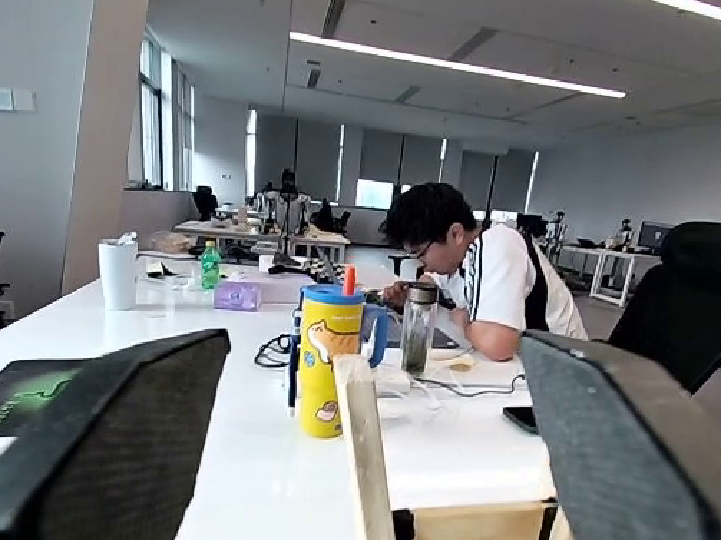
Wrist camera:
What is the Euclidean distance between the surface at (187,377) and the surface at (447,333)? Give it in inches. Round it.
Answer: 44 in
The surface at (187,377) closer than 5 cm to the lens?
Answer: no
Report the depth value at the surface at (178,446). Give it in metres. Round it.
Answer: 0.07 m
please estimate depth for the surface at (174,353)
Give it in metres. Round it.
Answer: 0.08 m
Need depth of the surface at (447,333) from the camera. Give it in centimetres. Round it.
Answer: 115 cm
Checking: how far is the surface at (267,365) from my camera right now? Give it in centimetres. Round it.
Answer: 83 cm
